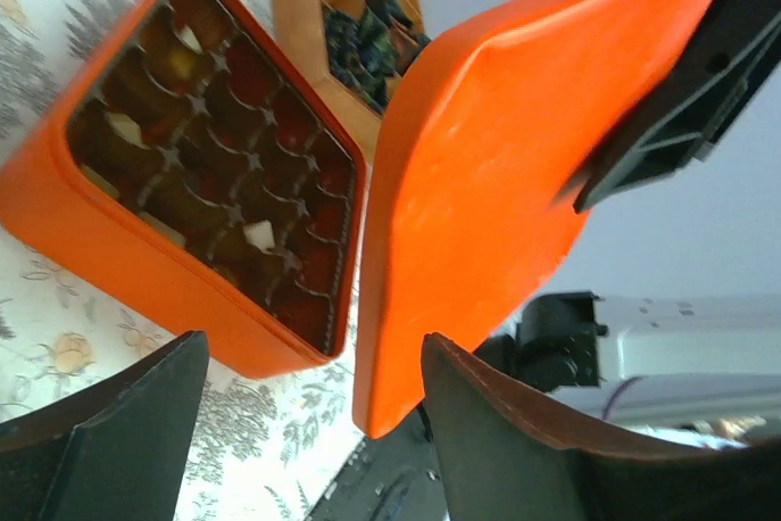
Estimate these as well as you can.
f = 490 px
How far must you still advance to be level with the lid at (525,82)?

4.9cm.

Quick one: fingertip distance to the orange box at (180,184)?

13.1cm.

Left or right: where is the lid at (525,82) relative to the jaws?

Right.

